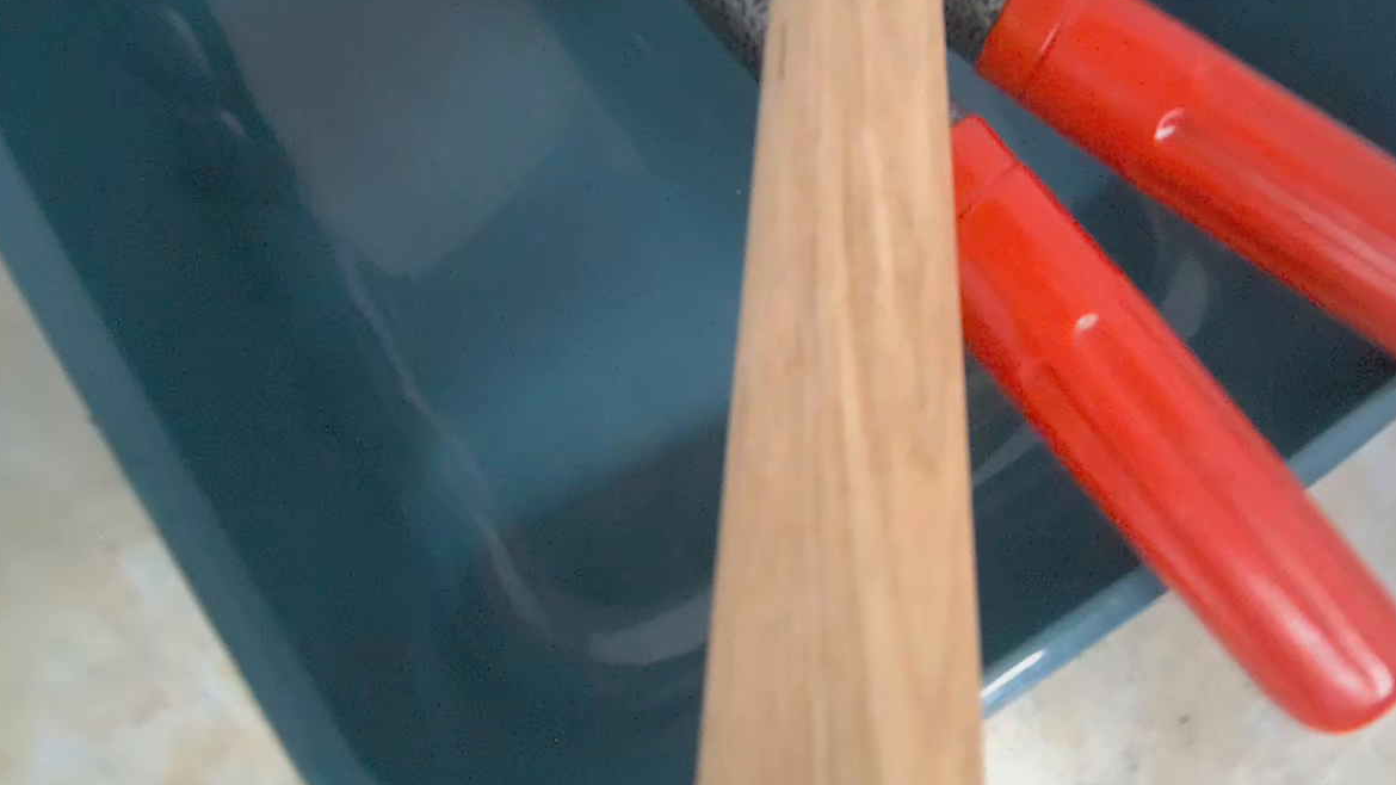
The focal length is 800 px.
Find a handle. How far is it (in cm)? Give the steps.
Position in the image: (1160, 444)
Edges: (1087, 490), (1214, 380)
Size in the image = √((1214 - 1087)² + (490 - 380)²) = 168 px
Real size ≈ 2.7 cm
Distance from the camera = focal length · real size / size in the image = 800 · 2.7 / 168 = 12.9 cm
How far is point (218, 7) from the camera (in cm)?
17.3
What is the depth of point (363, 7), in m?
0.180
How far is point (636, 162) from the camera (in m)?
0.193
